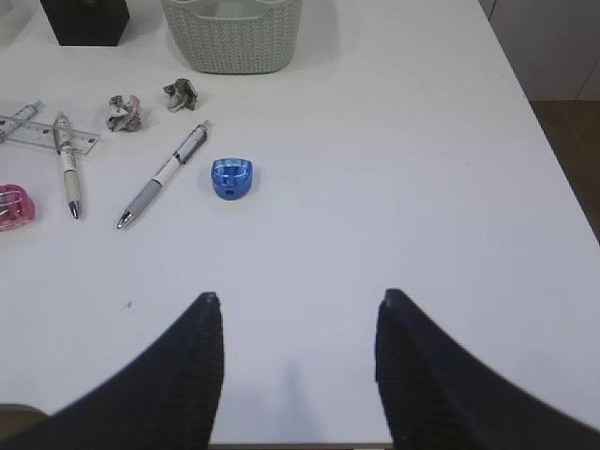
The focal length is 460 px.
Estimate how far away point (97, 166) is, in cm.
44.7
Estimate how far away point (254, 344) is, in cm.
34.0
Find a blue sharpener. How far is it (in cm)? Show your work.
Position in the image: (232, 172)
Opposite edges: (232, 158), (232, 200)
Apparent size = 200 - 158 = 42 px
Physical size ≈ 4.0 cm
Distance from the camera = focal length × physical size / apparent size = 460 × 4.0 / 42 = 43.8 cm
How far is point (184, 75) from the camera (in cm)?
53.9
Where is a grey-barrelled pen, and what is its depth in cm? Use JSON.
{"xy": [197, 138], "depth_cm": 46.2}
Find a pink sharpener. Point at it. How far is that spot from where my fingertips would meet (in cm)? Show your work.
Where the fingertips would meet: pixel (297, 303), depth ≈ 12.1 cm
Pink sharpener: pixel (17, 210), depth ≈ 39.7 cm
Forward = object depth - fingertip depth = 39.7 - 12.1 = 27.6 cm
Right of the fingertips ≈ -24.2 cm
Down from the fingertips ≈ -2.3 cm
Distance = √(forward² + right² + down²) = √(27.6² + (-24.2)² + (-2.3)²) = 36.8 cm
